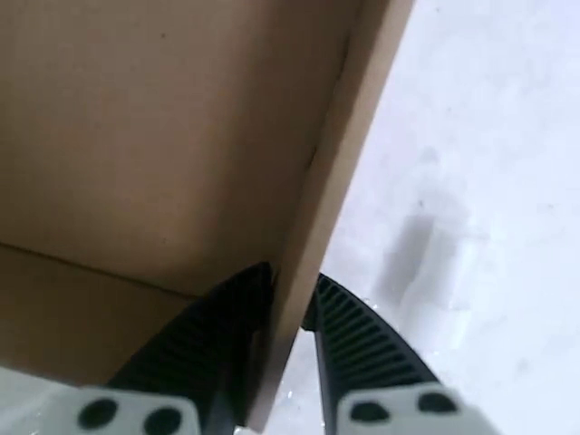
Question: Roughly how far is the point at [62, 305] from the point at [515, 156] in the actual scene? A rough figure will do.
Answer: 163 millimetres.

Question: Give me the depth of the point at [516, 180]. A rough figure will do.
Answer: 147 millimetres.

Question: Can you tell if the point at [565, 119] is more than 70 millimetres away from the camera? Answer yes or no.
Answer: Yes.

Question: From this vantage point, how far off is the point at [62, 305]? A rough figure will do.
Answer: 135 millimetres.

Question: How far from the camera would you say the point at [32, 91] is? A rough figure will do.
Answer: 135 millimetres.

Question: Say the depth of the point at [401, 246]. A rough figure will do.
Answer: 156 millimetres.

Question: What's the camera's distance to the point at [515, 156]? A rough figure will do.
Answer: 144 millimetres.

